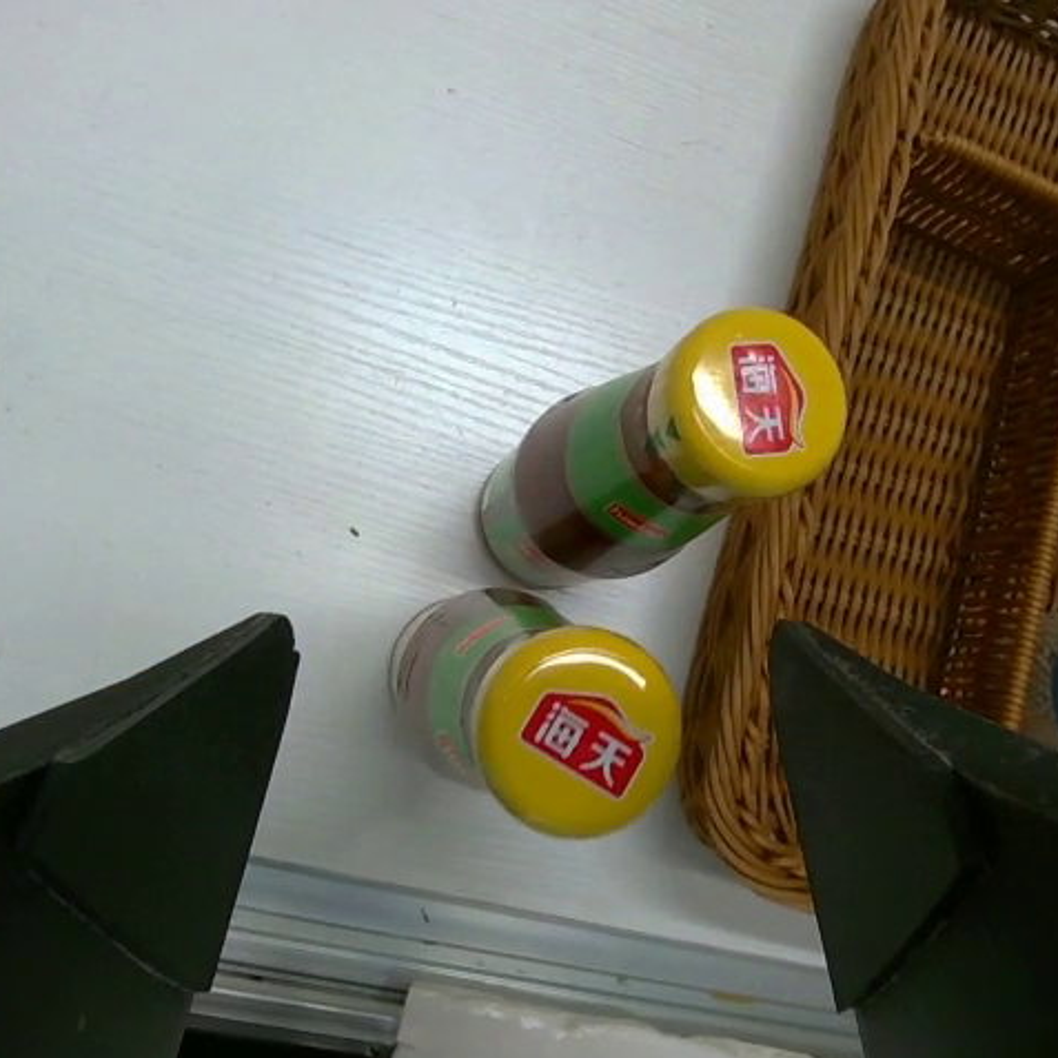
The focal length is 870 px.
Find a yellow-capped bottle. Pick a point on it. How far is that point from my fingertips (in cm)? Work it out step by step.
Where the fingertips would meet: pixel (526, 638), depth ≈ 14.9 cm
Yellow-capped bottle: pixel (635, 464), depth ≈ 16.6 cm
Ahead = object depth - fingertip depth = 16.6 - 14.9 = 1.7 cm
Right of the fingertips ≈ 2.0 cm
Down from the fingertips ≈ -3.1 cm
Total distance = √(ahead² + right² + down²) = √(1.7² + 2.0² + (-3.1)²) = 4.1 cm
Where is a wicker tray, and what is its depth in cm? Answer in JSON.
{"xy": [970, 289], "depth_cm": 37.3}
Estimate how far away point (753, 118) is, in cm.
36.5
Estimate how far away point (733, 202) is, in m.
0.359
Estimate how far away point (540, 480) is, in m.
0.217
